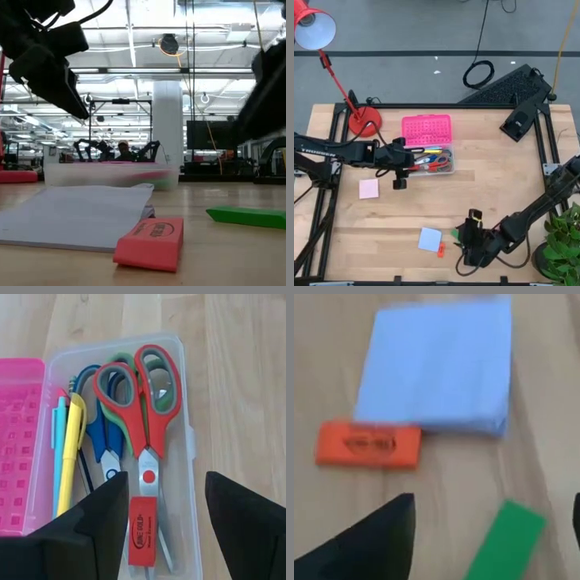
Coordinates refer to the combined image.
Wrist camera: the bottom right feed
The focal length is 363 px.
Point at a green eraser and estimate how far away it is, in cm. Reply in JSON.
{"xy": [499, 560], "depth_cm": 14.7}
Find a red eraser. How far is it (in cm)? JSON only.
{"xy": [369, 446], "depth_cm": 16.8}
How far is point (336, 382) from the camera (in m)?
0.19
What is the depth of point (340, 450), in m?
0.17
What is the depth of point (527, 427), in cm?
17.8
